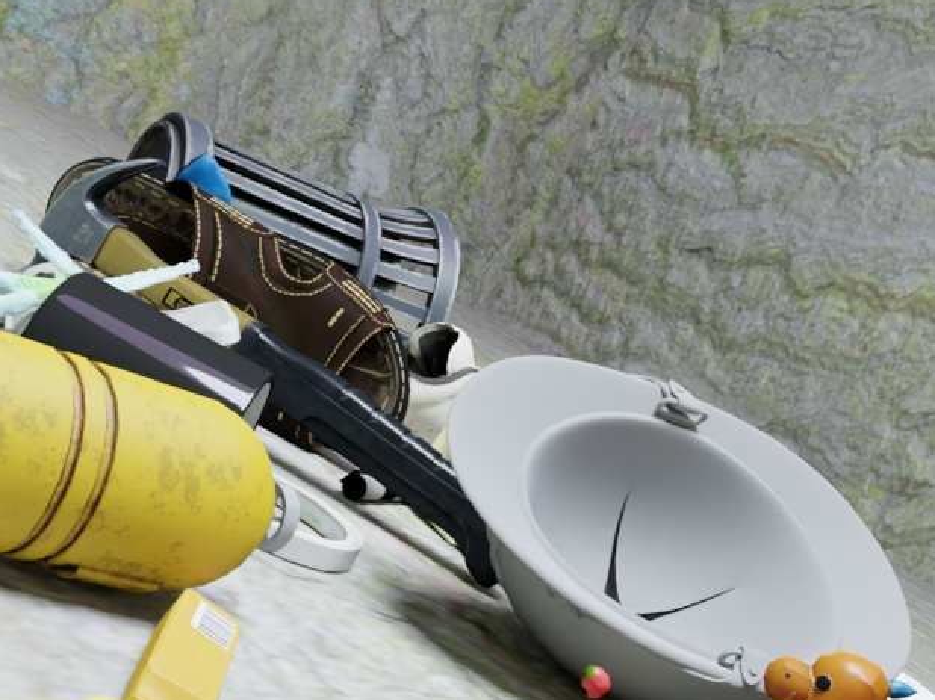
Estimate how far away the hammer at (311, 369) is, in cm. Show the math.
Edge pixels: (55, 187), (496, 576)
Real span across the line of sight ≈ 32.7 cm
Span in pixels = √((496 - 55)² + (576 - 187)²) = 588 px
Focal length ≈ 1390 px
Depth = focal length × real span / span in pixels = 1390 × 32.7 / 588 = 77.3 cm
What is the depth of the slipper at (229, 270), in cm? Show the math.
Edge pixels: (71, 167), (407, 385)
Real span across the line of sight ≈ 24.5 cm
Span in pixels = √((407 - 71)² + (385 - 167)²) = 401 px
Depth = focal length × real span / span in pixels = 1390 × 24.5 / 401 = 84.9 cm
